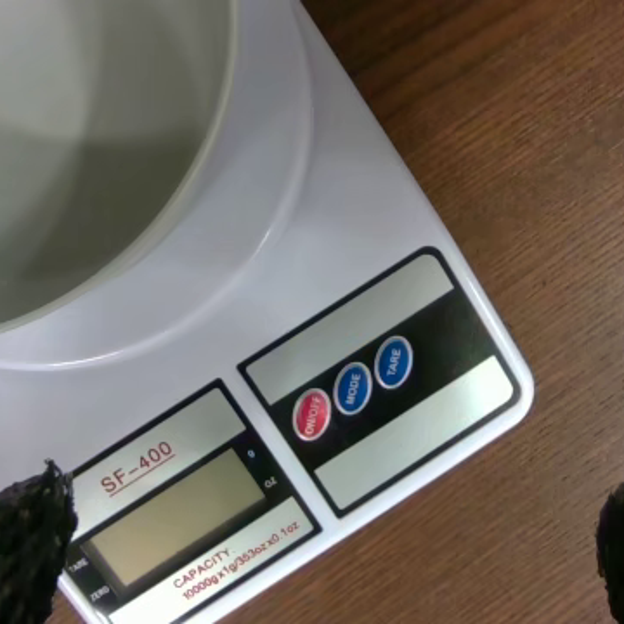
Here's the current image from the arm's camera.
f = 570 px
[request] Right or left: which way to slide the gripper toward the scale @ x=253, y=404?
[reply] left
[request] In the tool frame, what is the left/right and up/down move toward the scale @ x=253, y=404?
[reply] Go 0.026 m to the left and 0.025 m down.
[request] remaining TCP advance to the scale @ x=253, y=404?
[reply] Looks like 0.066 m.
